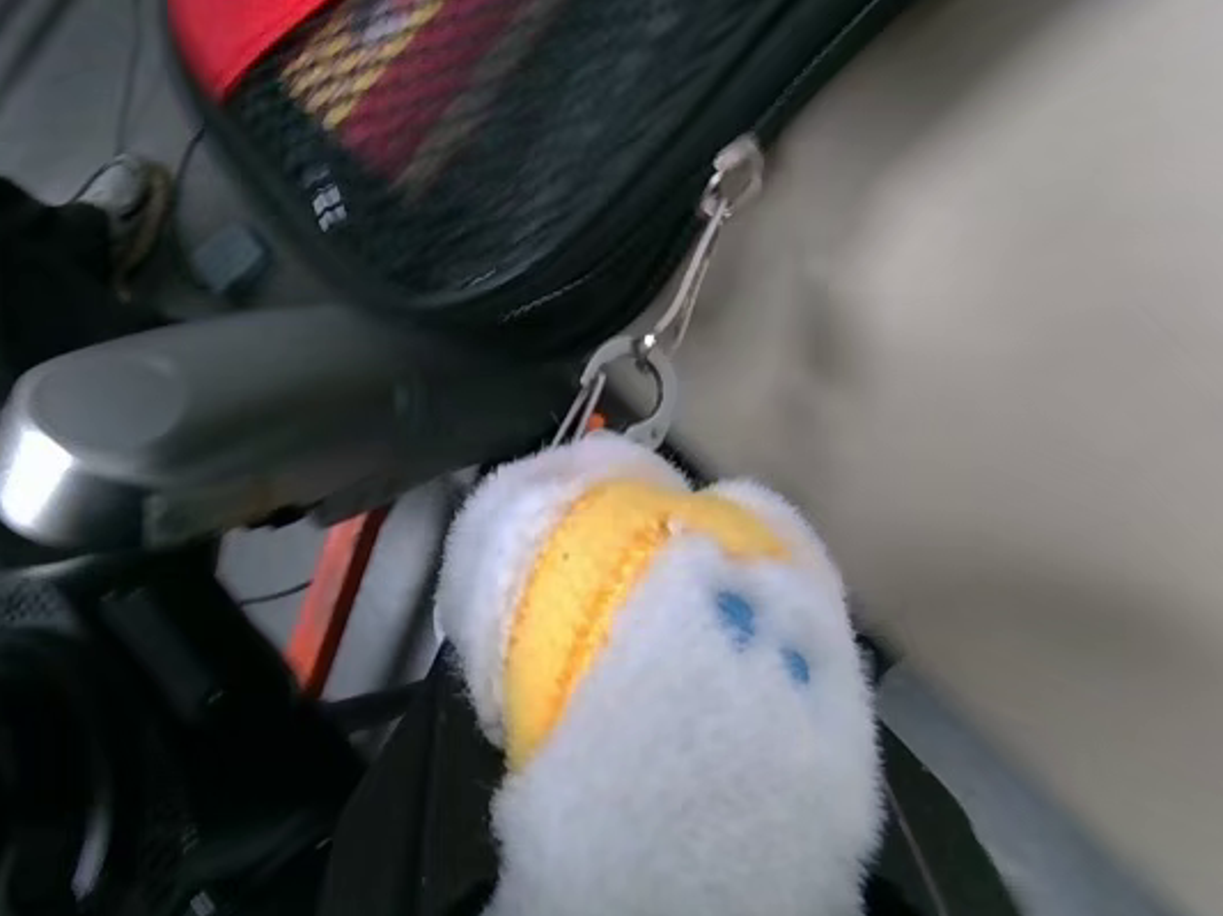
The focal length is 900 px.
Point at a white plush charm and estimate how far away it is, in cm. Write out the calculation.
Pixel: (650, 627)
Edges: (507, 775), (876, 751)
Apparent size = √((876 − 507)² + (775 − 751)²) = 370 px
True size ≈ 2.7 cm
Depth = focal length × true size ÷ apparent size = 900 × 2.7 ÷ 370 = 6.6 cm
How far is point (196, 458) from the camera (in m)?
0.355
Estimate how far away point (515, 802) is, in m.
0.064
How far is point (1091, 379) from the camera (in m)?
0.133
